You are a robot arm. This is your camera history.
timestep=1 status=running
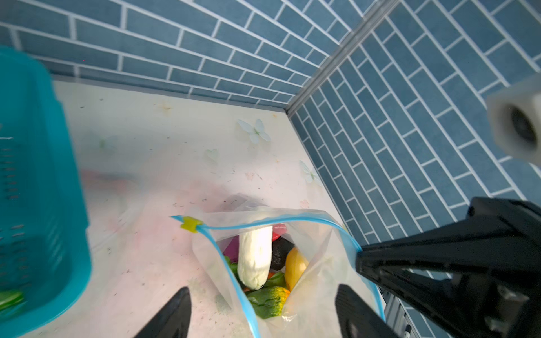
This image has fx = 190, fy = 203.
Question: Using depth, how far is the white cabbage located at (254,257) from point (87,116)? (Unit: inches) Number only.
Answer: 13.8

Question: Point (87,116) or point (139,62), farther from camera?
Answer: point (139,62)

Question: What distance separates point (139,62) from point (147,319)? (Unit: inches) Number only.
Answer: 16.8

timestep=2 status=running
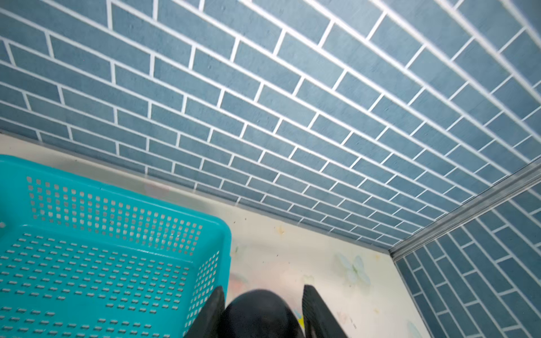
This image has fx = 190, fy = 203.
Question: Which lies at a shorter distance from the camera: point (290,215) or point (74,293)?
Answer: point (74,293)

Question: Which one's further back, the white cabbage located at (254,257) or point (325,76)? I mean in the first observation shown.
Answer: point (325,76)

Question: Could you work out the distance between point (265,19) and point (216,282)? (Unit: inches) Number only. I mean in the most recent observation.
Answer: 14.9

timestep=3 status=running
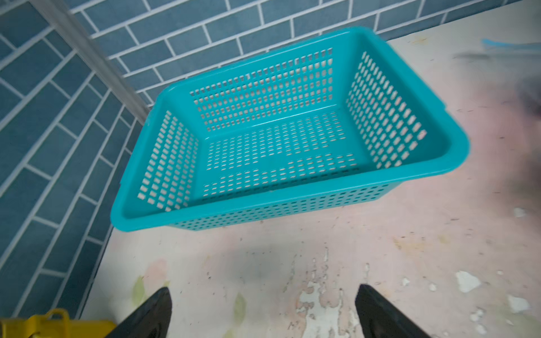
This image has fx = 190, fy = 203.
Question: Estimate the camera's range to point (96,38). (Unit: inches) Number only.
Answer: 16.2

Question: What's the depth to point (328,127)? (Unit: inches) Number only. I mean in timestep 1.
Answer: 27.8

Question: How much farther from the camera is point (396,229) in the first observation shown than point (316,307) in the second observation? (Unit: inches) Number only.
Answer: 21.2

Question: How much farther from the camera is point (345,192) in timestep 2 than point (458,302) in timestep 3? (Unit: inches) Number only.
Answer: 13.9

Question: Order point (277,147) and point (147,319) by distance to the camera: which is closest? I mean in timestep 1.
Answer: point (147,319)

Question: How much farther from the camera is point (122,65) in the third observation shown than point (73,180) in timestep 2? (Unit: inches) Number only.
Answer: 7.0

